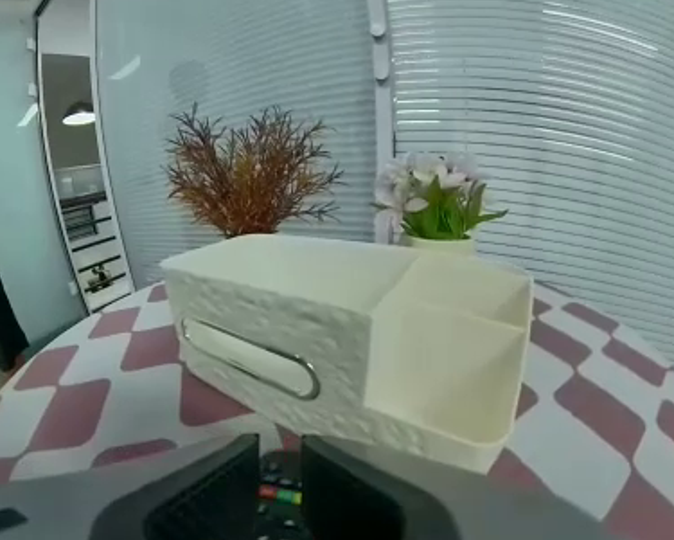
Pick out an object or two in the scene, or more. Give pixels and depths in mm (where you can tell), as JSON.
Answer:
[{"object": "cream storage box", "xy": [320, 324], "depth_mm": 122}, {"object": "round counter", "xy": [644, 495]}, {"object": "dried plant", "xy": [248, 171], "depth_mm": 339}, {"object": "flower pot", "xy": [437, 207], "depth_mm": 367}]

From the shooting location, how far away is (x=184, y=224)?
2.826 feet

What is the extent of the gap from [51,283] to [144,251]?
1.174 metres

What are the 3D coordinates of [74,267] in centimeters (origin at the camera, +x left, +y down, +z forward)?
(187.6, -6.6, 141.3)

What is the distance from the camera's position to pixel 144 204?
891 millimetres

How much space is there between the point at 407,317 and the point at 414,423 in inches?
2.58

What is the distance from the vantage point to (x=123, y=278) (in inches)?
83.62

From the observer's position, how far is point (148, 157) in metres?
0.816

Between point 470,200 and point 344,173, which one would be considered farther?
point 344,173

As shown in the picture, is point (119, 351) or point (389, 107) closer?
point (119, 351)

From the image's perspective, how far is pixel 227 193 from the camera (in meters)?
0.337

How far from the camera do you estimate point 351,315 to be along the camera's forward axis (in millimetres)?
114

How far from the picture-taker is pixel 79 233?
1.676 meters

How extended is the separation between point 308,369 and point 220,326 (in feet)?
0.225

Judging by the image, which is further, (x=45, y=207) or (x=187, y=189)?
(x=45, y=207)

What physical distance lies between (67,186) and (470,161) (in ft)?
8.721

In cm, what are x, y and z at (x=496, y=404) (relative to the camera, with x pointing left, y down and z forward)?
(-9.2, 7.1, 13.5)

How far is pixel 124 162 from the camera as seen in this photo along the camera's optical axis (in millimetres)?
856
